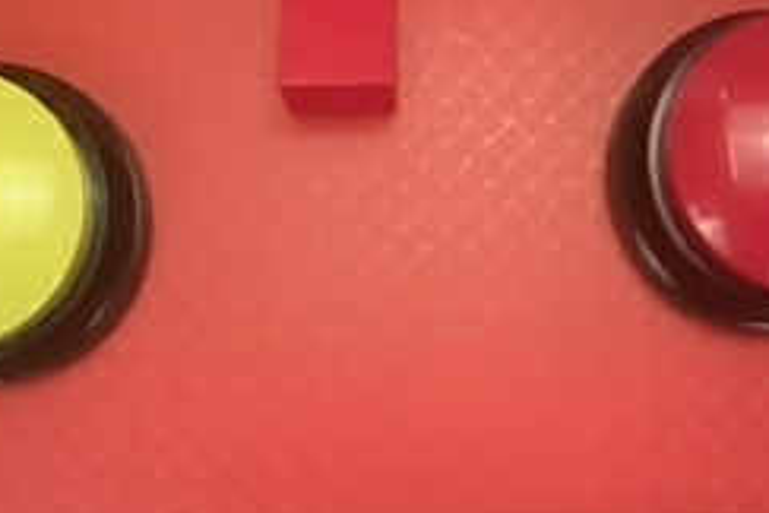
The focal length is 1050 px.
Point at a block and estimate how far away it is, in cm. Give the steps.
Pixel: (340, 11)
Edges: (280, 9), (397, 9)
Size in the image = 397 − 280 = 117 px
Real size ≈ 3.0 cm
Depth = focal length × real size ÷ size in the image = 1050 × 3.0 ÷ 117 = 26.9 cm
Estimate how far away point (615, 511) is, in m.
0.285
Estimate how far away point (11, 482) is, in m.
0.282
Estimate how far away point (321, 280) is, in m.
0.287
